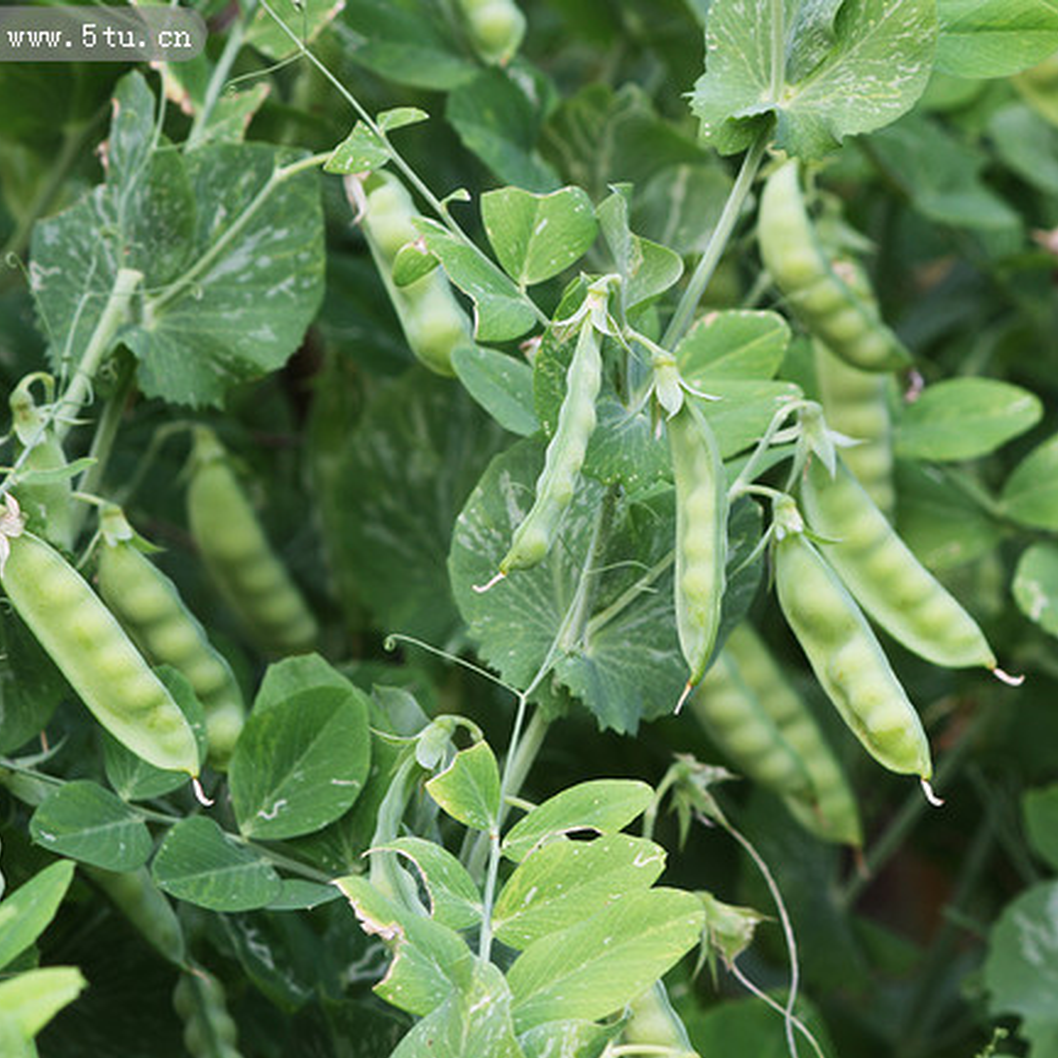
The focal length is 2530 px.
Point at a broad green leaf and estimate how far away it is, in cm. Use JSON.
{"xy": [620, 593], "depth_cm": 58.9}
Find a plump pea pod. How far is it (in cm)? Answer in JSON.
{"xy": [699, 535], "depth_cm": 55.0}
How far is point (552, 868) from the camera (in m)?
0.539
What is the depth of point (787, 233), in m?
0.649
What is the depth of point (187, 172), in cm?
65.6
